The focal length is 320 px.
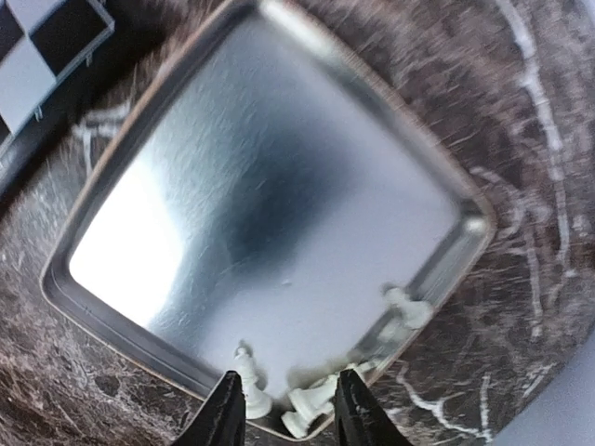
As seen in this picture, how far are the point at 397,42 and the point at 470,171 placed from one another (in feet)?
0.257

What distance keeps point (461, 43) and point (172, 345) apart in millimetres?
221

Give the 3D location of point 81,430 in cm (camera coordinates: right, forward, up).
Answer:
(-13.8, 15.0, -13.8)

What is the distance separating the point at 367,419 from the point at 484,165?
0.489ft

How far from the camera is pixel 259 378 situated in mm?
157

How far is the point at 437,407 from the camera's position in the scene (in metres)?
0.187

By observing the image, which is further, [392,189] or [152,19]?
[392,189]

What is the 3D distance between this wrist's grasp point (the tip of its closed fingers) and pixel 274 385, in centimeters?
7.6

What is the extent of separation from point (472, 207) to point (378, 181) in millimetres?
62

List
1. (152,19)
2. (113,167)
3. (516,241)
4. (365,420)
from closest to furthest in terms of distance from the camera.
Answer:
(365,420), (152,19), (113,167), (516,241)

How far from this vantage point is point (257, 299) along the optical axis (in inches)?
5.82

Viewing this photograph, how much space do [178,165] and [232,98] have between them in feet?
0.121

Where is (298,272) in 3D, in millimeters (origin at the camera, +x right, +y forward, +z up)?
(5, 148, -23)

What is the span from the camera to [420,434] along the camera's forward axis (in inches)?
7.55

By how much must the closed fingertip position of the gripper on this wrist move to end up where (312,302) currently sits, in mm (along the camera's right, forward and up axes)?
(11, 59, 13)

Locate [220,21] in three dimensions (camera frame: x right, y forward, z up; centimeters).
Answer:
(-3.0, 11.9, 8.9)

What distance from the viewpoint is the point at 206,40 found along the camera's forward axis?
4.72 inches

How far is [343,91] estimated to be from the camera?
134mm

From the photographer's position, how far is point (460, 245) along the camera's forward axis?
6.22 inches

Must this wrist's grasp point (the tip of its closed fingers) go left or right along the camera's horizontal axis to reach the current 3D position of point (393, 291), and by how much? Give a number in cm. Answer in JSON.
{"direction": "right", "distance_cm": 5.5}

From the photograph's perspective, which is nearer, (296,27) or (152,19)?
(152,19)

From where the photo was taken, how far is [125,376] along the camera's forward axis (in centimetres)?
14.6

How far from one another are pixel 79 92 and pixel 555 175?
0.905 feet

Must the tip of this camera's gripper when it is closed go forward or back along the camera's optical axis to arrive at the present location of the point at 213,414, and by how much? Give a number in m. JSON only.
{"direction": "back", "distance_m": 0.027}

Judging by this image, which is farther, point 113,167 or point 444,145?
point 444,145

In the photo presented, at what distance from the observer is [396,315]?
15.9cm

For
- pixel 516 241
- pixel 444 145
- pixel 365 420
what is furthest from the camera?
pixel 516 241
